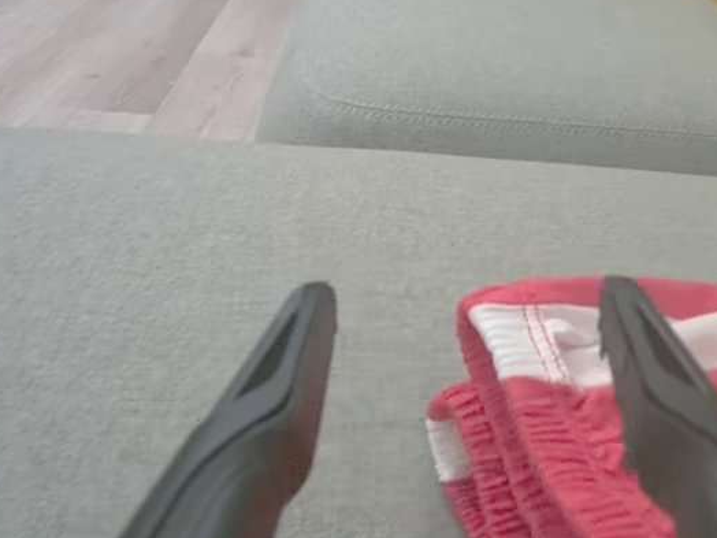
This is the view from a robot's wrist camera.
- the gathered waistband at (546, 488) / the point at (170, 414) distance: 12 centimetres
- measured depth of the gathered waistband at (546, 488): 14 centimetres
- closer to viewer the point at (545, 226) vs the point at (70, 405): the point at (70, 405)
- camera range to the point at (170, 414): 22 centimetres
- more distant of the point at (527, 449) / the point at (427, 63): the point at (427, 63)
